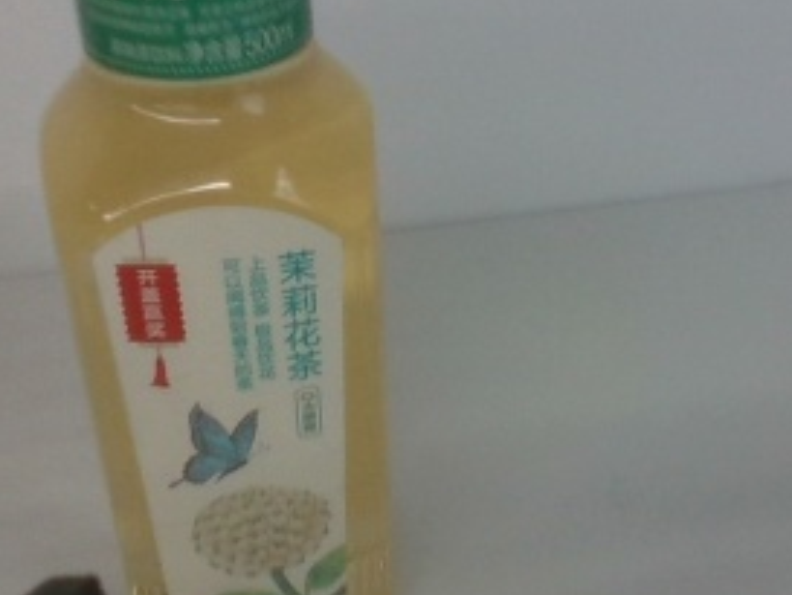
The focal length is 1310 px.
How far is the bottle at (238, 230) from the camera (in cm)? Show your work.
True span ~ 5.5 cm
Edge pixels: (57, 240), (375, 224)
Apparent span = sqrt((375 - 57)**2 + (240 - 224)**2) = 318 px
Distance = focal length * true span / apparent span = 1310 * 5.5 / 318 = 22.7 cm
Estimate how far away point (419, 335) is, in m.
0.405
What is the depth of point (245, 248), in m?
0.228
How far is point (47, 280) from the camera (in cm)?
42.3
